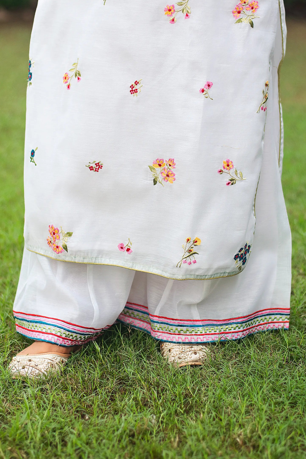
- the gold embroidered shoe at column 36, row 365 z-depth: 1.53 m
